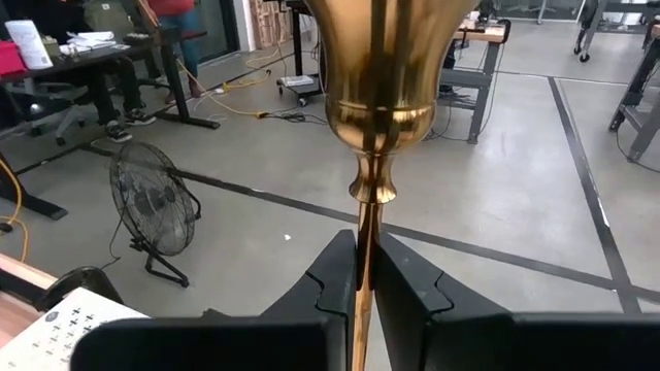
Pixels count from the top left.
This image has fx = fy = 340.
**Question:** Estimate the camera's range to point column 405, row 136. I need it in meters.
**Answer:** 0.08 meters.

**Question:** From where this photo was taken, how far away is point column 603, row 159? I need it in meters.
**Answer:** 2.60 meters.

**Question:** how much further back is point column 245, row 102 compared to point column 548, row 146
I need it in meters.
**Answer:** 0.82 meters.

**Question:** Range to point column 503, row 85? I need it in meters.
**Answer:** 4.11 meters.

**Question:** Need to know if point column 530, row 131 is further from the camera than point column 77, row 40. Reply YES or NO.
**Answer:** YES.

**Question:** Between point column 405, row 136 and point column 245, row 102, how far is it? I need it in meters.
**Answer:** 3.77 meters.

